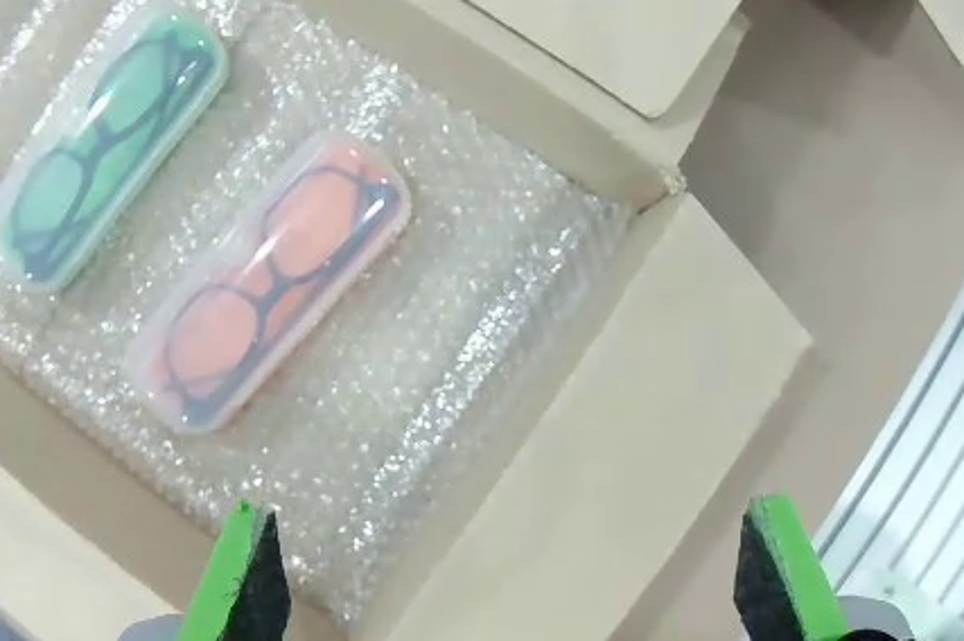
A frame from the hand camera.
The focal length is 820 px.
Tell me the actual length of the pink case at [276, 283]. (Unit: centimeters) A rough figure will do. 17 centimeters
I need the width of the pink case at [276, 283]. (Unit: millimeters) 57 millimeters
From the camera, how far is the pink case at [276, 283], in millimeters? 402 millimeters
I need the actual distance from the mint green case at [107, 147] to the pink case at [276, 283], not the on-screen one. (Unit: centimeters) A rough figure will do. 11 centimeters
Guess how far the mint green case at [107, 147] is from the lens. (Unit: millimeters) 380 millimeters
